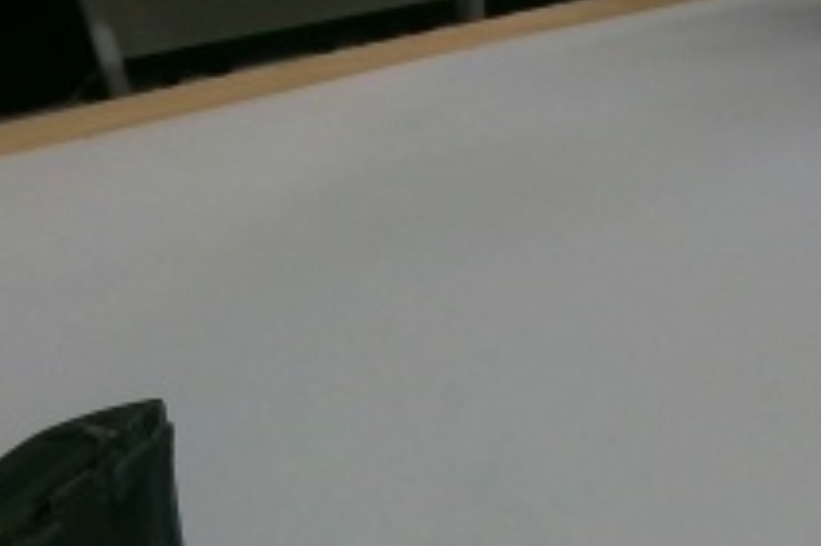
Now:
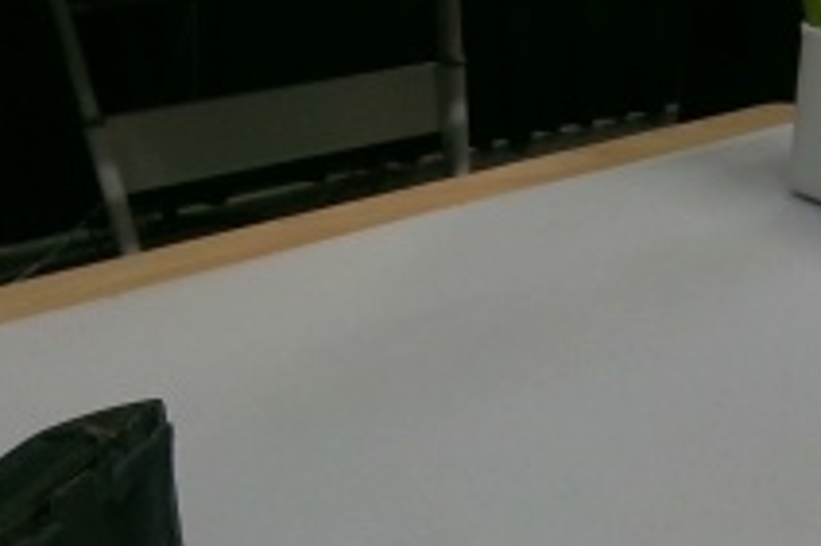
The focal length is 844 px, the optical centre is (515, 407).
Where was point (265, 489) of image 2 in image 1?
[247, 342]
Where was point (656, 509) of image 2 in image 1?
[683, 371]
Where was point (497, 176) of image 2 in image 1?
[514, 21]
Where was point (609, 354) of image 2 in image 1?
[634, 206]
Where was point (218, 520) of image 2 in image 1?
[195, 373]
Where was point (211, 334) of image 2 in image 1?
[193, 179]
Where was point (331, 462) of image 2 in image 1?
[321, 314]
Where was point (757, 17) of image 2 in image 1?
out of view
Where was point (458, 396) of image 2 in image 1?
[465, 248]
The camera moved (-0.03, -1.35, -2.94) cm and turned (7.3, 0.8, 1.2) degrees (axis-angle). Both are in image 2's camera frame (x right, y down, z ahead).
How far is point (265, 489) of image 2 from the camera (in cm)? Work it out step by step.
Match in image 1: (247, 342)
Lens distortion: small
Corrected for the turn = (247, 342) rotated by (-7.3, -0.8, -1.2) degrees = (234, 455)
Shift in y = 455 - 489 = -34 px
Pixels from centre = 455 - 407 = 48 px
Depth = (focal length * move down - pixels from centre * move ahead) / shift = (844 * (-1.35) - 48 * (-2.94)) / (-34) = (-1139.4 - (-141.12)) / (-34) = -998.28 / (-34) = 29.4 cm
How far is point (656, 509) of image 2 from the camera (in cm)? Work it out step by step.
Match in image 1: (683, 371)
Lens distortion: small
Corrected for the turn = (683, 371) rotated by (-7.3, -0.8, -1.2) degrees = (671, 475)
Shift in y = 475 - 509 = -34 px
Pixels from centre = 475 - 407 = 68 px
Depth = (focal length * move down - pixels from centre * move ahead) / shift = (844 * (-1.35) - 68 * (-2.94)) / (-34) = (-1139.4 - (-199.92)) / (-34) = -939.48 / (-34) = 27.6 cm
